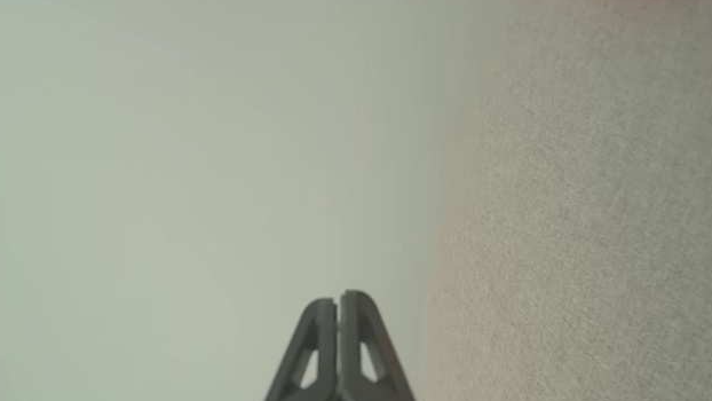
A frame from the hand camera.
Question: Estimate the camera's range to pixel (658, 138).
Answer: About 19.7 cm

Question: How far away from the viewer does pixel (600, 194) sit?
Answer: About 22.7 cm

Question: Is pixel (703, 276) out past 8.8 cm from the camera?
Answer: Yes

